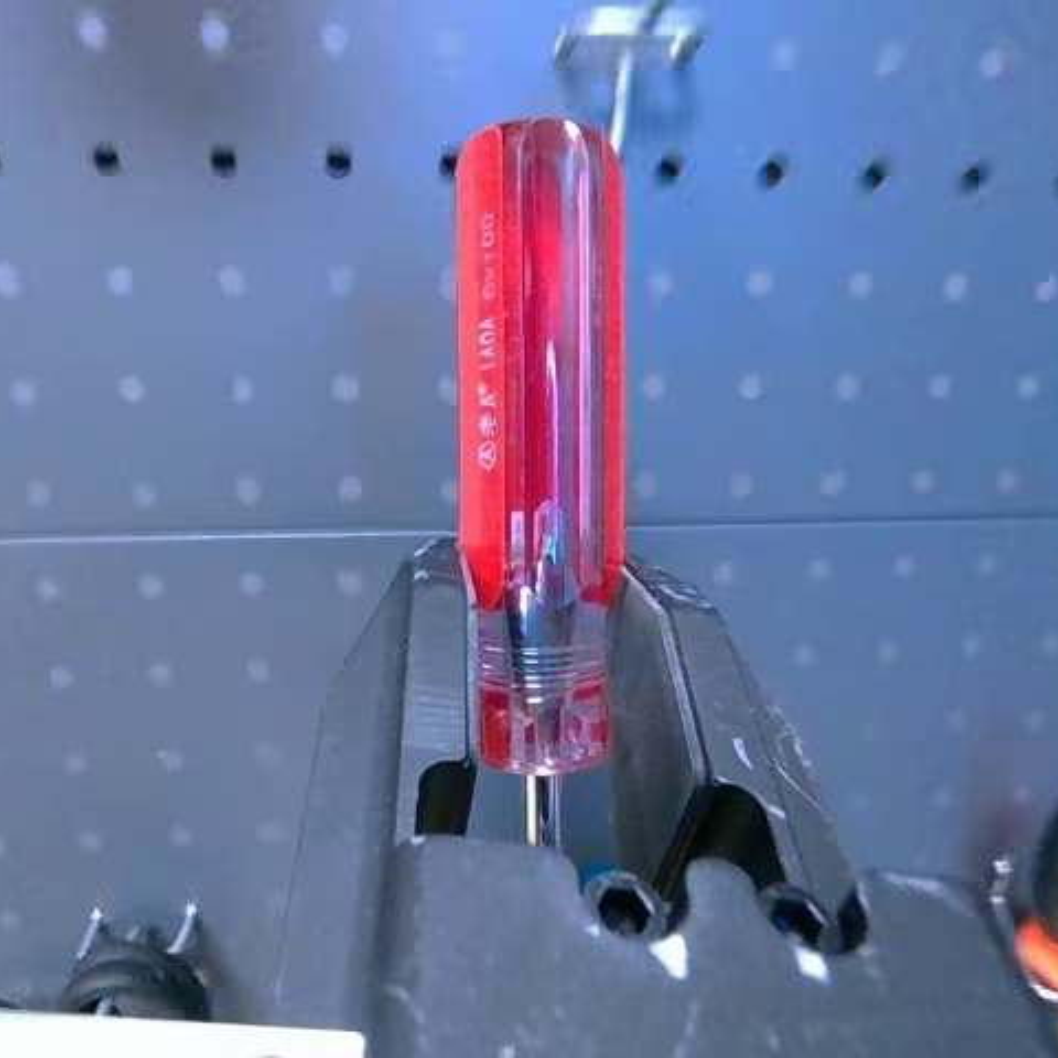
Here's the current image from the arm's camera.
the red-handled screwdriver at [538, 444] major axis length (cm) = 9.2
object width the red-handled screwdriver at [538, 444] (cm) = 2.4
